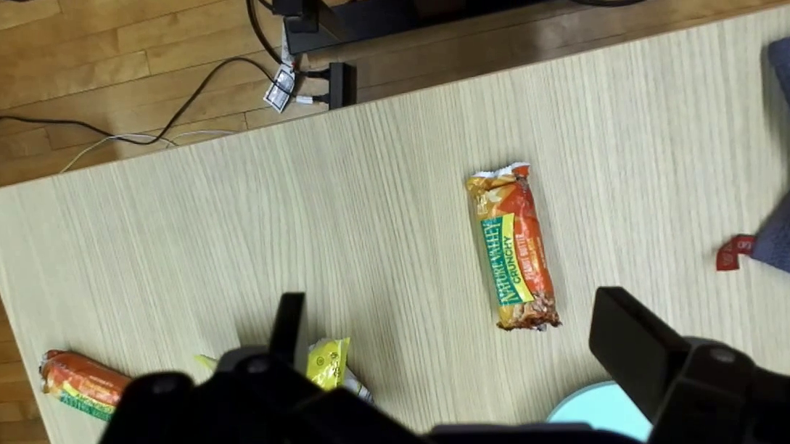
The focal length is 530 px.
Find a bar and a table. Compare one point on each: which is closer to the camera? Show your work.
Bar: pixel (514, 250), depth ≈ 37.9 cm
Table: pixel (229, 236), depth ≈ 45.1 cm
Depths: 37.9 < 45.1
Closer to the camera: bar
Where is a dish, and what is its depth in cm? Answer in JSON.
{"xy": [600, 410], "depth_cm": 41.5}
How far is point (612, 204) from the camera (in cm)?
38.6
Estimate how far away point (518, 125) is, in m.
0.387
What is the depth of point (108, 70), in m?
1.192
